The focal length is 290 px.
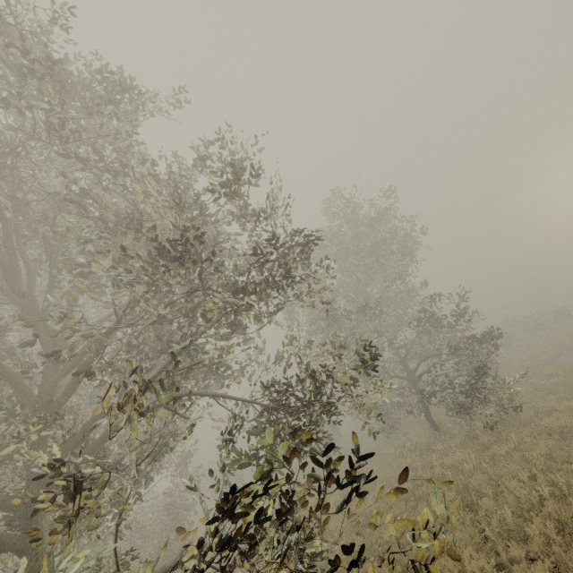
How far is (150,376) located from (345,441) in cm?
2543

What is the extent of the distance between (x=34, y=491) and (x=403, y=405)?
2040 centimetres

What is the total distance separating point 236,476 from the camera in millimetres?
26812

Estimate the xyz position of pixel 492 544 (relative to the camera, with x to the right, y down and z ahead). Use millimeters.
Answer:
(5205, 6515, 7227)

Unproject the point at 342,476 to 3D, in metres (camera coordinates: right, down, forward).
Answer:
(3.31, 11.27, 16.97)

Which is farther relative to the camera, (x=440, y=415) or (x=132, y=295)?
(x=440, y=415)

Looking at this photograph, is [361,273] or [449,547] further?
[361,273]

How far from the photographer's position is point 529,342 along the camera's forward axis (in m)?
30.9

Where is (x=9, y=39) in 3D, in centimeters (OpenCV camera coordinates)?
(-617, -549, 638)

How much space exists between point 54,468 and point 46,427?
2.82m

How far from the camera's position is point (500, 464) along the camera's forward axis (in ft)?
35.6

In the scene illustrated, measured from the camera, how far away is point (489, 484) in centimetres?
986

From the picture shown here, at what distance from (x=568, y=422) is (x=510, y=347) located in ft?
89.7

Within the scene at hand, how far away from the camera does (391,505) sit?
11.8 m

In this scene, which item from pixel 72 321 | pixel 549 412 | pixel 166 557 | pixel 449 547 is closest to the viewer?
pixel 449 547

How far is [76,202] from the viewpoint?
579cm

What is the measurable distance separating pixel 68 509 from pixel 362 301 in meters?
17.1

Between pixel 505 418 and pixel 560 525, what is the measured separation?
8.25 m

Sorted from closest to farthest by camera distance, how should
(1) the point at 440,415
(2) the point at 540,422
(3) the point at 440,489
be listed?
(3) the point at 440,489, (2) the point at 540,422, (1) the point at 440,415

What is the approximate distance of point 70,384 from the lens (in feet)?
19.1

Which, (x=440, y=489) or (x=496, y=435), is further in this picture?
(x=496, y=435)

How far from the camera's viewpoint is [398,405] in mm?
20469

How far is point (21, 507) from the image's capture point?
4754mm
